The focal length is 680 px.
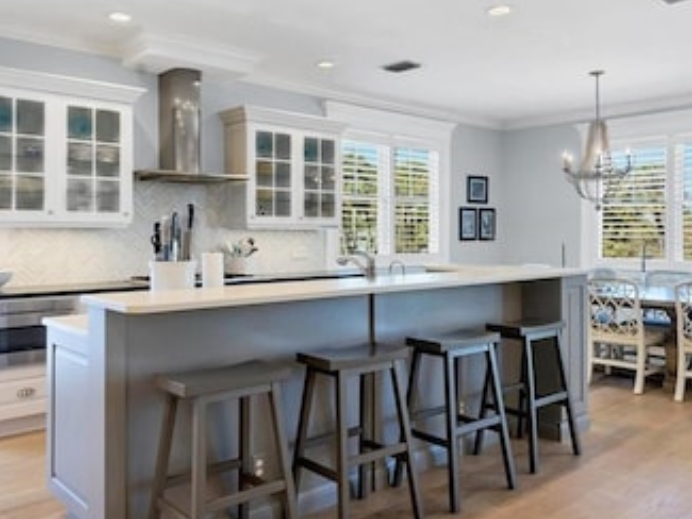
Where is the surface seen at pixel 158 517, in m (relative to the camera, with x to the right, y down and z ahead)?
(-0.69, 0.95, 2.53)

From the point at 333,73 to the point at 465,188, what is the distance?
9.28ft

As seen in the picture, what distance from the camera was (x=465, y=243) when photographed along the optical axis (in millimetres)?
8355

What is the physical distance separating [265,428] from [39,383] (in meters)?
2.00

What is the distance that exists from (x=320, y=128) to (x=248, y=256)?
1.36 meters

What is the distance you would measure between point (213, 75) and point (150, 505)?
3.79m

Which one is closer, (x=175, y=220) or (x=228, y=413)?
(x=228, y=413)

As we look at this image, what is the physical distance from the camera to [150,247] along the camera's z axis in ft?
17.5

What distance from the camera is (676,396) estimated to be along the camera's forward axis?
5.25 m

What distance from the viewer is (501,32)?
4850mm

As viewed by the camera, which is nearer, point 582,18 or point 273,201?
point 582,18

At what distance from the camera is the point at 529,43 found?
16.8ft

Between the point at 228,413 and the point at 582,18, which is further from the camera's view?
the point at 582,18

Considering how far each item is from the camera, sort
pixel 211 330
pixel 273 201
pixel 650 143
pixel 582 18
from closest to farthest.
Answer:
pixel 211 330 → pixel 582 18 → pixel 273 201 → pixel 650 143

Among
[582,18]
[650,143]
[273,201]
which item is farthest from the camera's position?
[650,143]

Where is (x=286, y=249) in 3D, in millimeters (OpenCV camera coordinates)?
(-551, -95, 6241)

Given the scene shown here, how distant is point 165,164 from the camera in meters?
5.22

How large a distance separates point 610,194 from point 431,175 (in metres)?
2.01

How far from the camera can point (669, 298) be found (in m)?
5.43

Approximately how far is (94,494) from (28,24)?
3.37 meters

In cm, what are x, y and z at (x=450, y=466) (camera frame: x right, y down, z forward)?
(47, 94, 318)

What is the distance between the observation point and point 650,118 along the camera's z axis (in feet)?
24.2

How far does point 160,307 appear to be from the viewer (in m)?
2.39
